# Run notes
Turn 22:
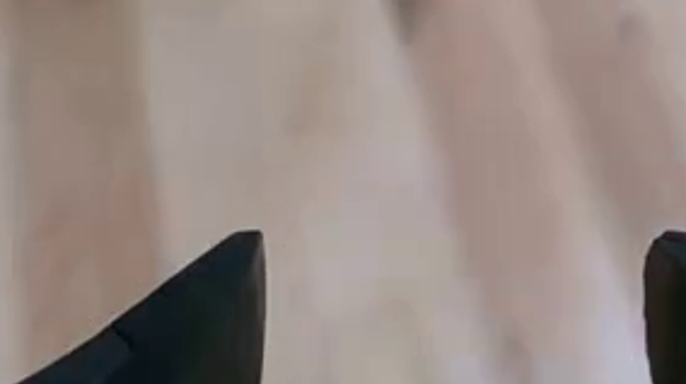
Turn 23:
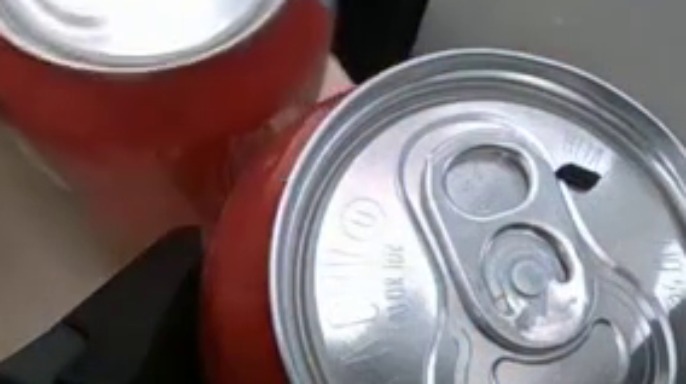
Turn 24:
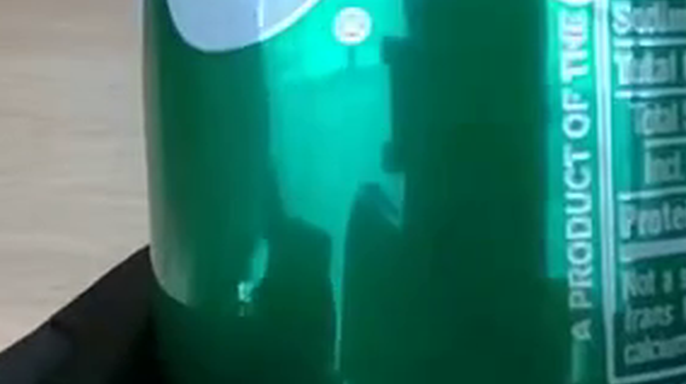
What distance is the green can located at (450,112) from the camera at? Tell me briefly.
It's about 6.0 centimeters away.
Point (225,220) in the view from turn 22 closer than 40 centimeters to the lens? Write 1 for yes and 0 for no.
1
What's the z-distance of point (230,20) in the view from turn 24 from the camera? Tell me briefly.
Approximately 6.5 centimeters.
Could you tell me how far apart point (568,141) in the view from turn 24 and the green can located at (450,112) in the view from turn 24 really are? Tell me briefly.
About 1.0 centimeters.
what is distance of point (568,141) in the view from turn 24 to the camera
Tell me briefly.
Roughly 6.0 centimeters from the viewpoint.
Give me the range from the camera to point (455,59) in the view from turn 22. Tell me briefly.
Approximately 26.0 centimeters.
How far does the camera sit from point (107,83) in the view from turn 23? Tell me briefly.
Estimated at 12.2 centimeters.
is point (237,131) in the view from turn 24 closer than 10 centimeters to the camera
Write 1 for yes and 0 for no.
1
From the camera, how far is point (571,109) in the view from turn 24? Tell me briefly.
6.0 centimeters from the camera.
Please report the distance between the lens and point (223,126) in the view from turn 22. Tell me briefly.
Point (223,126) in the view from turn 22 sits about 26.1 centimeters away.
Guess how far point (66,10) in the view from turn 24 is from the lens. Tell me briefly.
12.8 centimeters or so.
